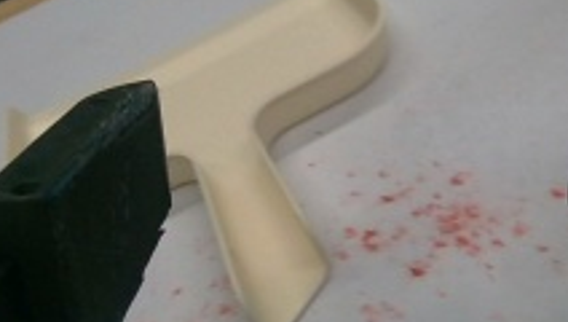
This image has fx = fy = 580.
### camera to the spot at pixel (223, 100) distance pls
It's roughly 26.6 centimeters from the lens.

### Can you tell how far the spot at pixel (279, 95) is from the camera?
I'd estimate 22.3 centimeters.

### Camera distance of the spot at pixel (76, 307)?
The depth is 8.0 centimeters.

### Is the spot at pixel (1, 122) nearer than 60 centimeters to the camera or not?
yep

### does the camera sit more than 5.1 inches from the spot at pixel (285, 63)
yep

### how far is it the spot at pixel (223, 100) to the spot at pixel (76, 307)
My estimate is 19.2 centimeters.

